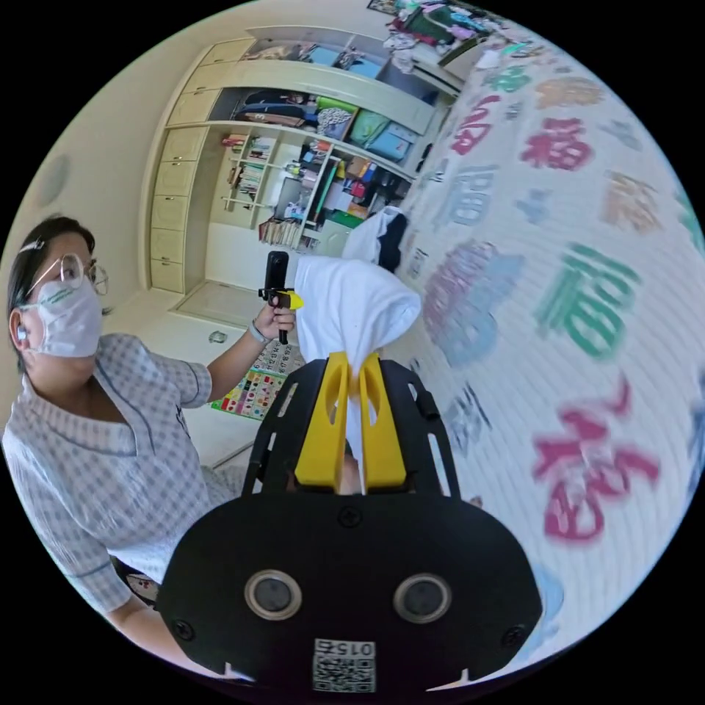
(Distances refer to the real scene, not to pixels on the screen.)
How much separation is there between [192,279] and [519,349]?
10.508ft

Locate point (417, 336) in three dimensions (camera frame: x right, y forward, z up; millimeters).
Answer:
(104, 332, 36)

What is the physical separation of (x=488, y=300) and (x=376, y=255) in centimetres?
34.8

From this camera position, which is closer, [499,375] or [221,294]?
[499,375]

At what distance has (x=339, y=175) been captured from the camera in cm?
161.1

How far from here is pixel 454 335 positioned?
0.25m

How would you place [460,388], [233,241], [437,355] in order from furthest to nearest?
1. [233,241]
2. [437,355]
3. [460,388]

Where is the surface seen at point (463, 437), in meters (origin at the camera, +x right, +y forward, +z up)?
(0.119, 0.197, -0.086)

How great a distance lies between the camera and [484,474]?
0.515ft

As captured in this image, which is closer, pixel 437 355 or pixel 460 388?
pixel 460 388

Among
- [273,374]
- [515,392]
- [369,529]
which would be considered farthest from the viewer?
[273,374]

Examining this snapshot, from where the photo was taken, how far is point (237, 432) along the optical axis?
4.207 feet

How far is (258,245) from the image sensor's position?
91.06 inches

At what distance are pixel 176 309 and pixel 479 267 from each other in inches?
110.52

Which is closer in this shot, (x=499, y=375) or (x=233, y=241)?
(x=499, y=375)

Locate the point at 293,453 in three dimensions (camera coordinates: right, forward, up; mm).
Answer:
(-21, 65, -33)

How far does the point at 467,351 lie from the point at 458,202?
0.27 m

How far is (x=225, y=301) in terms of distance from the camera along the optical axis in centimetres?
230.0

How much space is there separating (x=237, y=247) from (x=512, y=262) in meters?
3.04

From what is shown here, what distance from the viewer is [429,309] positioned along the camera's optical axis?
12.27 inches

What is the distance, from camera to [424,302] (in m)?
0.33

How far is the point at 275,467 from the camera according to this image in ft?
0.20

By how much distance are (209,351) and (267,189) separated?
1.91 meters
